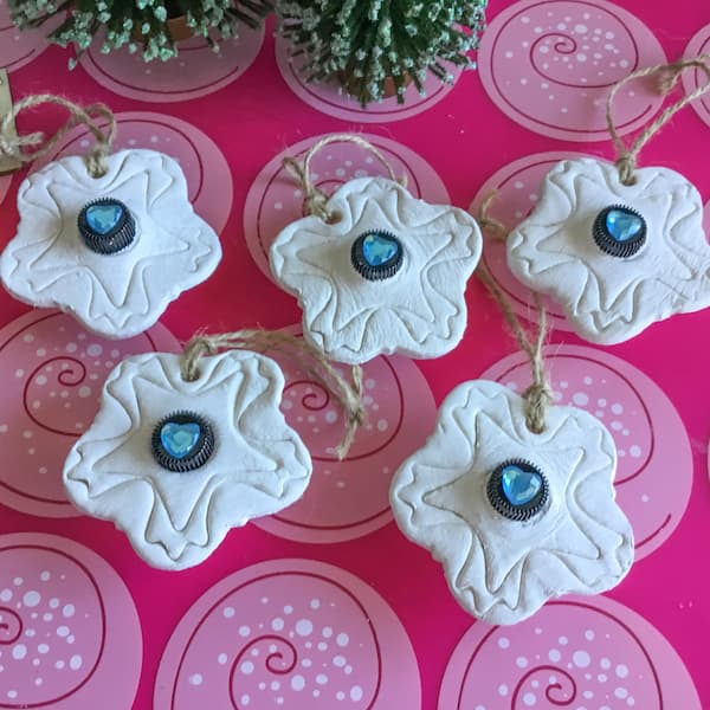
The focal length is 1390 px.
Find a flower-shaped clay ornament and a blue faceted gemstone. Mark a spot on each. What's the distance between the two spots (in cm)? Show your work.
Flower-shaped clay ornament: pixel (187, 453), depth: about 38.9 cm
Blue faceted gemstone: pixel (520, 484), depth: about 38.2 cm
Gap in the image plane: about 9.2 cm
Depth gap = 38.9 - 38.2 = 0.7 cm
Distance = sqrt(gap in the image plane^2 + depth gap^2) = sqrt(9.2^2 + 0.7^2) = 9.2 cm
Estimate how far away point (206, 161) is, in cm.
46.3
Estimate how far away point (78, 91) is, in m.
0.478
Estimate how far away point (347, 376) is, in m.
0.426
